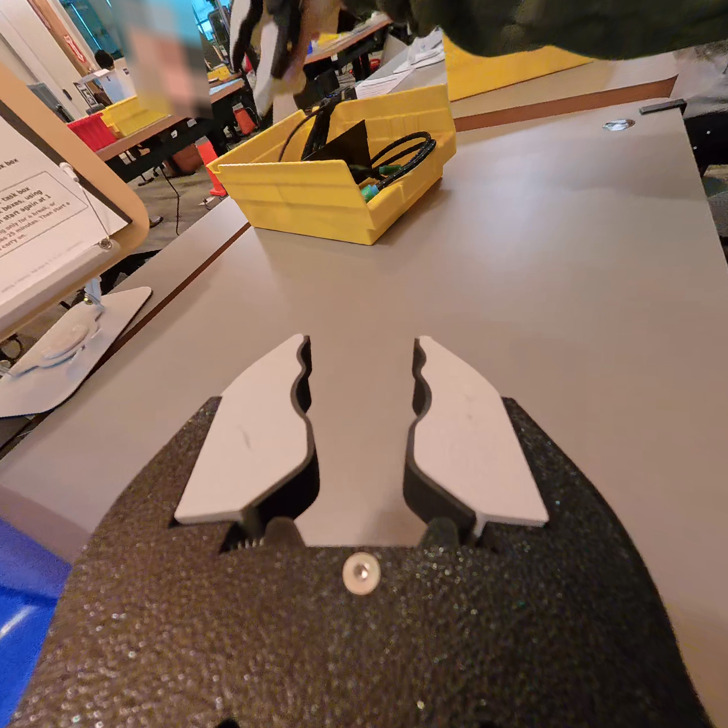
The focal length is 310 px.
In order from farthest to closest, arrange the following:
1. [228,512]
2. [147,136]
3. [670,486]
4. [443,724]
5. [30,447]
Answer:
1. [147,136]
2. [30,447]
3. [670,486]
4. [228,512]
5. [443,724]

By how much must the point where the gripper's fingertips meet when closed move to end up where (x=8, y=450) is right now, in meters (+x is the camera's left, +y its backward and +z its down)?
(0.380, -0.185, 0.104)

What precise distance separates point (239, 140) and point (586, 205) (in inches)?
229.74

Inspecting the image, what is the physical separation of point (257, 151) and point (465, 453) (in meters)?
0.595

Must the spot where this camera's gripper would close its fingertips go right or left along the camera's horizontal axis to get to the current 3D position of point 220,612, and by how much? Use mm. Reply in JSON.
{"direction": "left", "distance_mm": 20}

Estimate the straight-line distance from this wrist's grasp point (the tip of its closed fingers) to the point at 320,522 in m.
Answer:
0.125

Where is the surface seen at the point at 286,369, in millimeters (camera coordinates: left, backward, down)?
(26, -102, 2)

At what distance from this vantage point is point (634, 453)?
0.566 ft

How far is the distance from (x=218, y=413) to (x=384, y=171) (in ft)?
1.585

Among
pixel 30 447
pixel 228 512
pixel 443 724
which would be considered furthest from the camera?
pixel 30 447

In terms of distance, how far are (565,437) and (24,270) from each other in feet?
1.600

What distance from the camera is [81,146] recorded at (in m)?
0.343

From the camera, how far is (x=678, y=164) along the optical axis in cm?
32.4

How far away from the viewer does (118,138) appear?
144.0cm

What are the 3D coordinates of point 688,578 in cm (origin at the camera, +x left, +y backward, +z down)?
(-14.6, -13.7, 9.6)

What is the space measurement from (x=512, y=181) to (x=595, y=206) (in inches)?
4.60

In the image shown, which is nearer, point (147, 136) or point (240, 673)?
point (240, 673)

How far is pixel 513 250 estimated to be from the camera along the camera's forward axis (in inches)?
12.20

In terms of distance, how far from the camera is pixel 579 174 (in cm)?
36.3

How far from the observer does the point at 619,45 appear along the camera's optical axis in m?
0.241

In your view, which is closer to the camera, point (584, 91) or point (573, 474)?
point (573, 474)

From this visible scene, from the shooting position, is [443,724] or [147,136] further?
[147,136]

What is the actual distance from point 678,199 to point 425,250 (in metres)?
0.238

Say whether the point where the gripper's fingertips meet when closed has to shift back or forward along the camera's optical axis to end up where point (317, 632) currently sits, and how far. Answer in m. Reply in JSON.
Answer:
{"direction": "back", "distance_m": 0.100}

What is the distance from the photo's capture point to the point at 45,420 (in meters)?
0.338

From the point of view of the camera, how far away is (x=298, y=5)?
30.4cm

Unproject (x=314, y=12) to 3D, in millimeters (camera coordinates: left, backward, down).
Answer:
(53, -325, -374)
